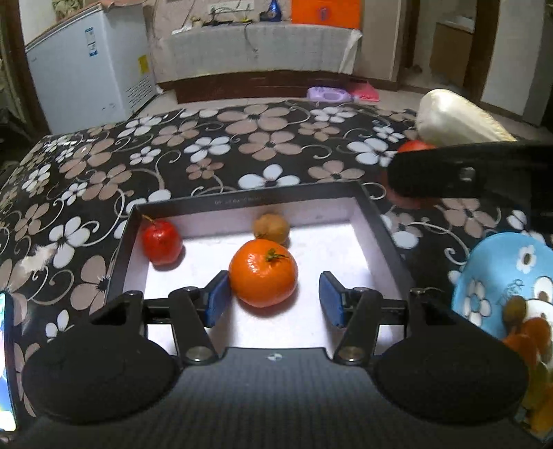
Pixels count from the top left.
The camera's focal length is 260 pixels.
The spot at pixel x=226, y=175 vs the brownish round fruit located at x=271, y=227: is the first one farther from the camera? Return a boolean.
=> True
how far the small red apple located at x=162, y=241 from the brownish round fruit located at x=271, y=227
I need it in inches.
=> 3.1 inches.
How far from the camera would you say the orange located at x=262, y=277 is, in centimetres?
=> 13.6 centimetres.
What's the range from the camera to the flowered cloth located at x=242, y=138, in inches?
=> 12.5 inches.
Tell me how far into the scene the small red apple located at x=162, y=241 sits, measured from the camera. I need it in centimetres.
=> 17.1 centimetres.
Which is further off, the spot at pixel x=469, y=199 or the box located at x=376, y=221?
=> The spot at pixel x=469, y=199.
